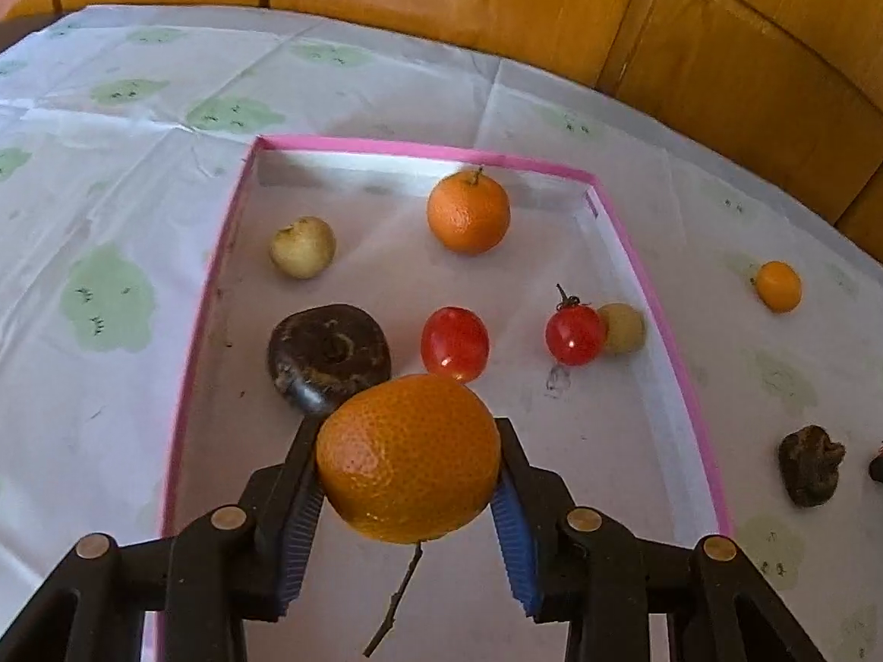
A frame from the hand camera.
Given a maximum jaw aperture of 3 inches, is the orange @ (409, 453) narrow enough to be grasped between the jaws?
=> yep
the spot where the orange @ (409, 453) is: what camera-relative move (left/right, up/down, forward/back) gets the red tomato-like fruit @ (455, 344) there? In inches, please.
=> left: 0.7 inches, down: 0.6 inches and back: 3.1 inches
